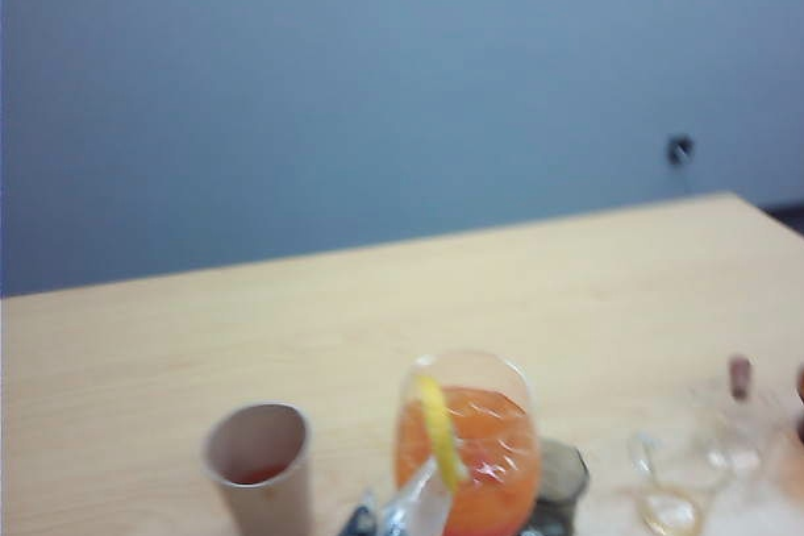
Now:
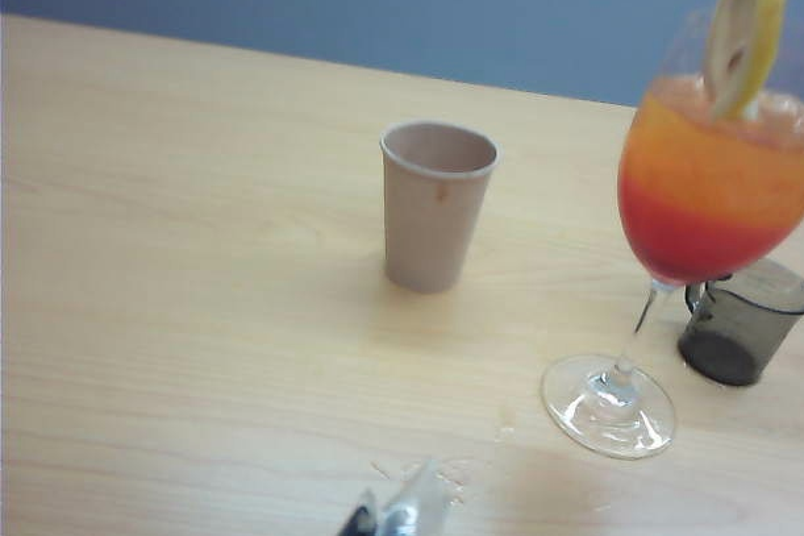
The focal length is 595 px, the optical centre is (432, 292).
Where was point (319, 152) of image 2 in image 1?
[153, 411]
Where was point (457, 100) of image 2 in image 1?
[276, 292]
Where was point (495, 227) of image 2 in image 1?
[335, 443]
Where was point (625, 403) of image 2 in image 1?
out of view
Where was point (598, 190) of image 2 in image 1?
[417, 361]
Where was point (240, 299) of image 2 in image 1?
out of view
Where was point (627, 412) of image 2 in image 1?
out of view
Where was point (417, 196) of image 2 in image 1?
[250, 500]
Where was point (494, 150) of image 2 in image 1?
[308, 423]
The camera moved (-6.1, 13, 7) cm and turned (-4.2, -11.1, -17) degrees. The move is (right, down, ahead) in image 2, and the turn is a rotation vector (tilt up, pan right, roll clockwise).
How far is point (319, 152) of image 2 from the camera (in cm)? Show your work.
Match in image 1: (153, 411)
Lens distortion: small
Corrected for the turn = (153, 411) rotated by (4.2, 11.1, 17) degrees = (269, 296)
Disparity in y = 296 - 152 = 144 px
Pixels from centre = 296 - 292 = 4 px
Depth = (focal length * move down - pixels from centre * move ahead) / disparity = (595 * 13 - 4 * 7) / 144 = (7735 - 28) / 144 = 7707 / 144 = 53.5 cm
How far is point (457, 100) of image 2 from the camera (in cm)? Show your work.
Match in image 1: (276, 292)
Lens distortion: small
Corrected for the turn = (276, 292) rotated by (4.2, 11.1, 17) degrees = (406, 222)
Disparity in y = 222 - 100 = 122 px
Pixels from centre = 222 - 292 = -70 px
Depth = (focal length * move down - pixels from centre * move ahead) / disparity = (595 * 13 - (-70) * 7) / 122 = (7735 - (-490)) / 122 = 8225 / 122 = 67.4 cm
